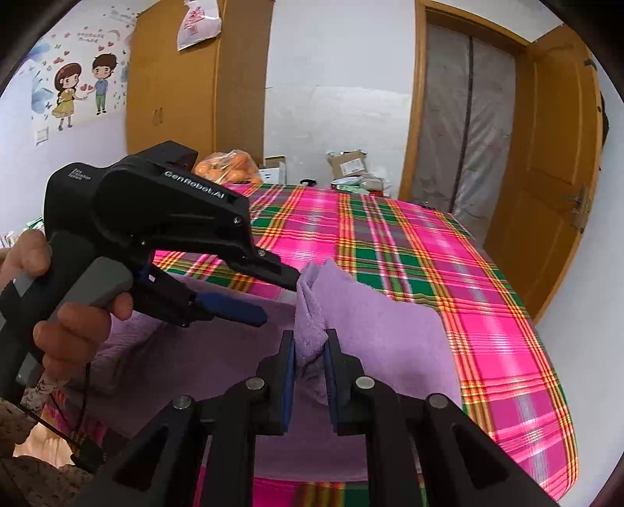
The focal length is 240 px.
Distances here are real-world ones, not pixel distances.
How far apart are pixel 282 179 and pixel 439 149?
1.15m

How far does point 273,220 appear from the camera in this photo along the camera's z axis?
1.534 feet

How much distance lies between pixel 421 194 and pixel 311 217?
144.9 centimetres

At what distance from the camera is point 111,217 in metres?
0.09

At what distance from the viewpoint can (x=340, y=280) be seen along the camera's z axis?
16.2 cm

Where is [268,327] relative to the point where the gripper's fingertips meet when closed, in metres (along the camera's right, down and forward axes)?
(-0.040, 0.014, 0.093)

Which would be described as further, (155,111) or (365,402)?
(155,111)

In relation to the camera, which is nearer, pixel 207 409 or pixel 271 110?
pixel 207 409

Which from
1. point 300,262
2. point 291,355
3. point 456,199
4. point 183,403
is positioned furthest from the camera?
point 456,199

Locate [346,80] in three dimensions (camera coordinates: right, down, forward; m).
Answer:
(0.224, -1.190, 1.099)

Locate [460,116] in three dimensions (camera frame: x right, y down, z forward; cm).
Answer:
(107.2, -111.9, 117.1)

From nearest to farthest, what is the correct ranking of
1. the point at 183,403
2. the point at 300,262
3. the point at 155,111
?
the point at 183,403 → the point at 300,262 → the point at 155,111

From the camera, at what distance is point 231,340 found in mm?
206

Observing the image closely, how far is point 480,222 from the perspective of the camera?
5.036ft

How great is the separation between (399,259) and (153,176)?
362 millimetres

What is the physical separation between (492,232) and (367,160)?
1127 millimetres

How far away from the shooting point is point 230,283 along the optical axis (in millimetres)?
300

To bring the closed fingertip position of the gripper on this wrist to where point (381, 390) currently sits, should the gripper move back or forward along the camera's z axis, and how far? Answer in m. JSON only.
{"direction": "back", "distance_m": 0.060}

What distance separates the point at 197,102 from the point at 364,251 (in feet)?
3.80

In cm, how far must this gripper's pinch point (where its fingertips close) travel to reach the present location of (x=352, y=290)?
4.6

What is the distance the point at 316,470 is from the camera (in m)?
0.12

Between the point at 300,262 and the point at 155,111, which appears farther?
the point at 155,111

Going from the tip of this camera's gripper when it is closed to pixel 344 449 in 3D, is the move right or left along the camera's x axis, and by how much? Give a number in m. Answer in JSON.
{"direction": "right", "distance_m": 0.024}

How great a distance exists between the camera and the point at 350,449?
0.14m

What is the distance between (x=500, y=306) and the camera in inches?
11.16

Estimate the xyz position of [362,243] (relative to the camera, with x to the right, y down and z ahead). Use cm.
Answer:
(9.4, -5.4, 41.1)

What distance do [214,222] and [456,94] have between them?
1.91 metres
